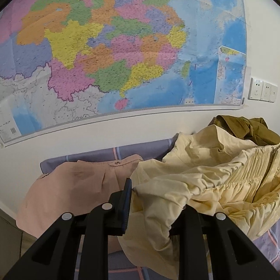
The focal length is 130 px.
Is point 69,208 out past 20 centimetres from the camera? Yes.
